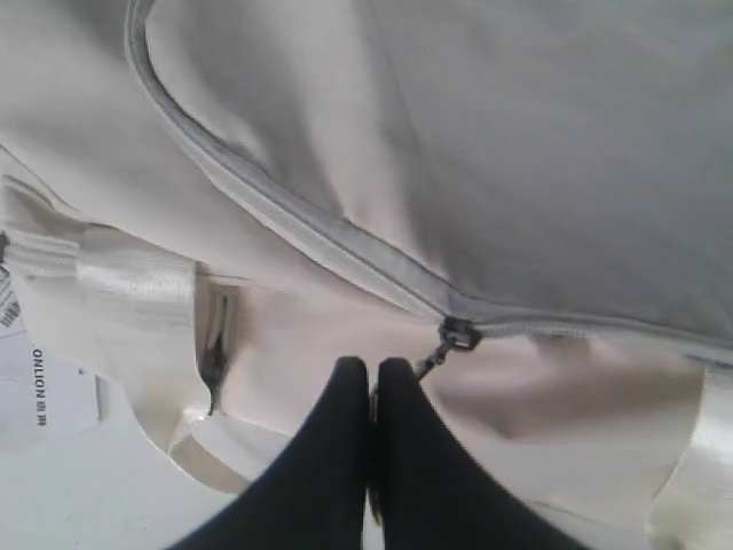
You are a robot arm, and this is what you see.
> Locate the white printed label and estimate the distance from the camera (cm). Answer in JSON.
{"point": [29, 384], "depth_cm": 34.9}
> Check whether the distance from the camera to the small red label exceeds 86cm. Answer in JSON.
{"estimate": null}
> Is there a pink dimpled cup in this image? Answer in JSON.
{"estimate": false}
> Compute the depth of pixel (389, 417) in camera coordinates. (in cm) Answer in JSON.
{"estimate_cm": 9.2}
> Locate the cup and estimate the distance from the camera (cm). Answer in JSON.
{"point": null, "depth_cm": null}
